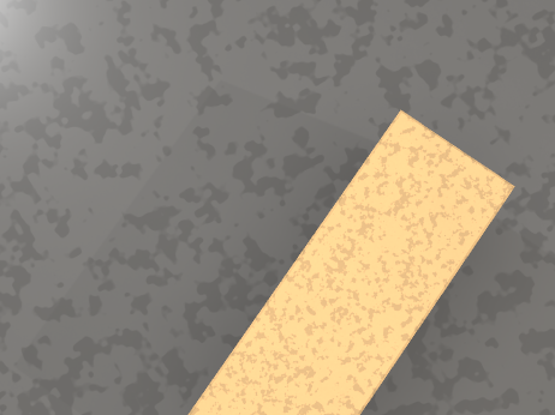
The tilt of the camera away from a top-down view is 9 deg.
